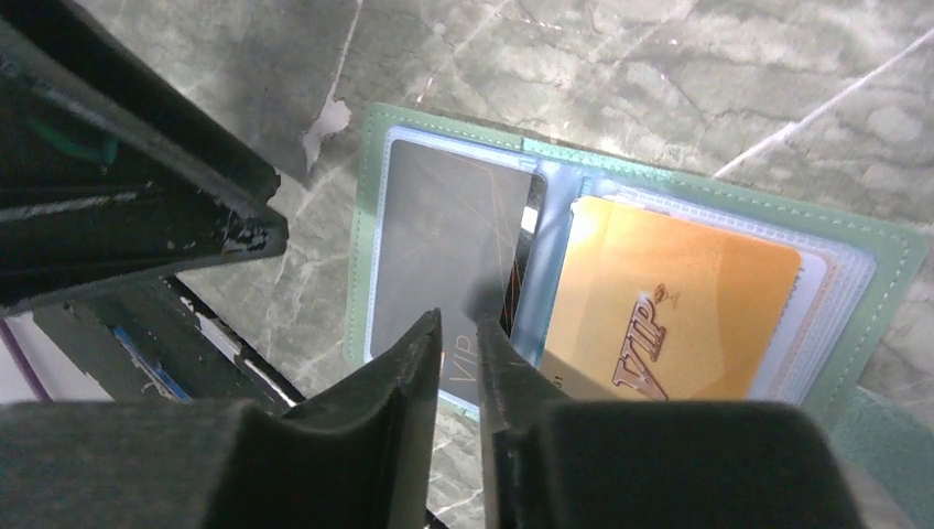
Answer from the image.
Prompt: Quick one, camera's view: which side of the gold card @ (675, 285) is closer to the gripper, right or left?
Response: left

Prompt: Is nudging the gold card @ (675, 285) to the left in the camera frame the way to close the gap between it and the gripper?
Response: yes

